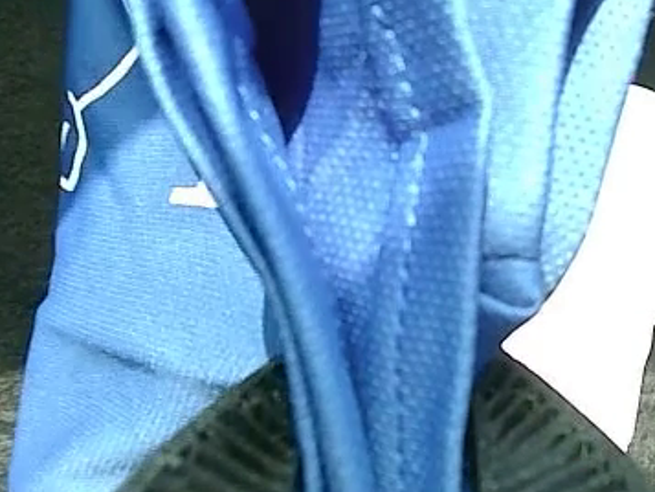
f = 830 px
As for the spot at (646,274) and the spot at (281,402), the farther away is the spot at (646,274).
Between the spot at (650,204) and the spot at (0,410), the one lying at greater depth is the spot at (0,410).
Straight-line distance, the spot at (281,402) to the spot at (496,360): 30mm.
Of the two, the spot at (17,300) and the spot at (496,360), the farther is the spot at (17,300).
From where the picture was taken, the spot at (52,63) is about 299mm away.
A straight line from the spot at (646,274) to the spot at (17,300) would be 200mm long.
